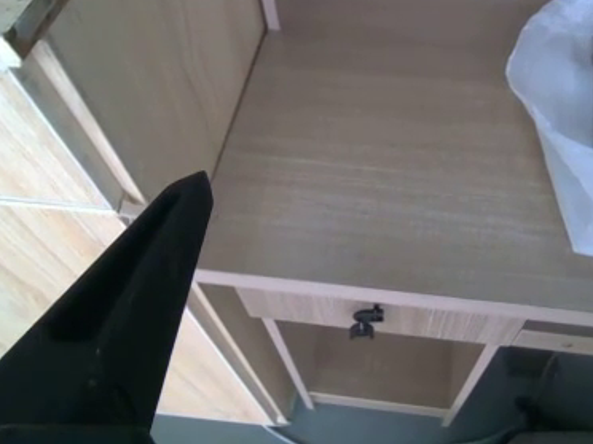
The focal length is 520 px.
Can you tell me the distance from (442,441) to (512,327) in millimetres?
600

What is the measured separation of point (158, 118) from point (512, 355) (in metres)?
0.94

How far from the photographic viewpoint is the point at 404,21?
0.63 m

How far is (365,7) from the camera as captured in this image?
25.56 inches

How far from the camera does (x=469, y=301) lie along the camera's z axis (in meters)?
0.43

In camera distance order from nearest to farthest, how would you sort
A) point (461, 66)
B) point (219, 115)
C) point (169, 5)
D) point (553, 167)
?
point (169, 5) → point (553, 167) → point (219, 115) → point (461, 66)

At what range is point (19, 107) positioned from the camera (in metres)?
0.30

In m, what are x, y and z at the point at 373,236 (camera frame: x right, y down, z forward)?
(0.070, 0.014, 0.472)

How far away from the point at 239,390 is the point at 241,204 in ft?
1.23

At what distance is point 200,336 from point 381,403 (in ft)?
1.66

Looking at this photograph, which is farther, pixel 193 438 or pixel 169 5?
pixel 193 438

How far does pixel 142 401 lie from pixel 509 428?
3.481 ft

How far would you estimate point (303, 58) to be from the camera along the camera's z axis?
608mm

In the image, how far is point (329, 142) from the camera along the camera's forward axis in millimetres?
536

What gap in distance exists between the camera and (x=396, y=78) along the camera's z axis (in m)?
0.58

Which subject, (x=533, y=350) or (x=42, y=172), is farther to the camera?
(x=533, y=350)

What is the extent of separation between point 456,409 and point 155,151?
2.343ft

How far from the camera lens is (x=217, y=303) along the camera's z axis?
1.861 feet

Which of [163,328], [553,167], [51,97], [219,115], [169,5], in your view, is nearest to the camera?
[163,328]

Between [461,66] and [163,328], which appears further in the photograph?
[461,66]

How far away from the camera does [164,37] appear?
399 mm

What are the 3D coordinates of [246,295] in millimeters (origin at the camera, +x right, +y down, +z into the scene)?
(-47, 74, 545)

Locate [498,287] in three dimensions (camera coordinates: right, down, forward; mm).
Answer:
(169, 56, 432)
